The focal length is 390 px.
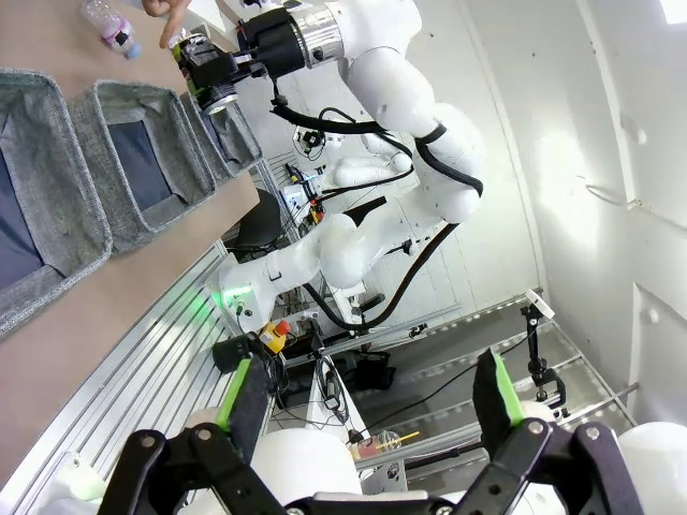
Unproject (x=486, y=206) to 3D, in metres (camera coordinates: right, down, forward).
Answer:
(1.414, -0.578, 3.726)

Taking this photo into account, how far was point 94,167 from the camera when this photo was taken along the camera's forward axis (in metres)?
0.401

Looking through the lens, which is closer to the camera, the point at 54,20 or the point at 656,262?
the point at 54,20

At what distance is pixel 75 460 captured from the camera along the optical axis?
39.3 cm

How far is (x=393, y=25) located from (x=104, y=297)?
1.706ft

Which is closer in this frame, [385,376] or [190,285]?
[190,285]

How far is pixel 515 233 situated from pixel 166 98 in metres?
3.840

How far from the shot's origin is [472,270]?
13.176 ft

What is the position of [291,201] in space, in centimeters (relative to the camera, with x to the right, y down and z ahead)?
(-30.7, -35.0, 213.7)

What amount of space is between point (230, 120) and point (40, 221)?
709 mm

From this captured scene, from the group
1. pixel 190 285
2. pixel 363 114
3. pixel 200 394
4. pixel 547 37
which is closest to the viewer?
pixel 200 394

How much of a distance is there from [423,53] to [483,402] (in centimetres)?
371.5

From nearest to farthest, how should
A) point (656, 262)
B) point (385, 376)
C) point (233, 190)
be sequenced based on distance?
point (233, 190) → point (656, 262) → point (385, 376)

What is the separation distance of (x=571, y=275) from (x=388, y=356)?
2.047m

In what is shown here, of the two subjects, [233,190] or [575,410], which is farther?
[575,410]

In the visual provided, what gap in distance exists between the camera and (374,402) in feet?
12.313

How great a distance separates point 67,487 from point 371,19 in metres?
0.742

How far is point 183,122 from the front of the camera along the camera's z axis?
642 mm

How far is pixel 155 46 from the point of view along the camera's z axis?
732 mm

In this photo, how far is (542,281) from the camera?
3.925 metres

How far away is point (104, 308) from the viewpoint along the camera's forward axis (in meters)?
0.414

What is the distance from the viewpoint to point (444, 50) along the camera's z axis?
3166 millimetres

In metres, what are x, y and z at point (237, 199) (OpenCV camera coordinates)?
(-0.285, -0.170, 0.985)
